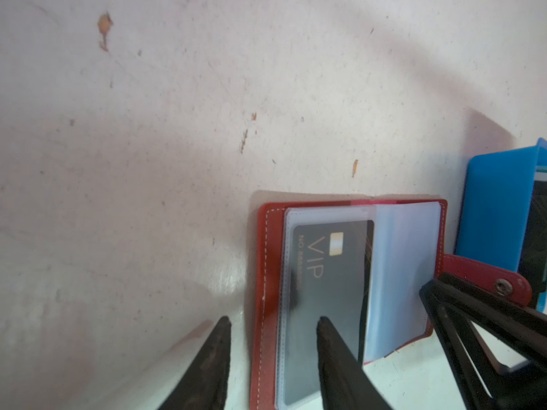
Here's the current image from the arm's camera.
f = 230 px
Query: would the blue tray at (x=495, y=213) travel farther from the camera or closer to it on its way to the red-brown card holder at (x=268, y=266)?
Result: closer
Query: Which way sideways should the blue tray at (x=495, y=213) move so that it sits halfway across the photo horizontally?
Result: left
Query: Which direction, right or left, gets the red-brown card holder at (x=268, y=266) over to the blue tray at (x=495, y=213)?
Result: right
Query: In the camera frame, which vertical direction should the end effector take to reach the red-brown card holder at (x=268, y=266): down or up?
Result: up
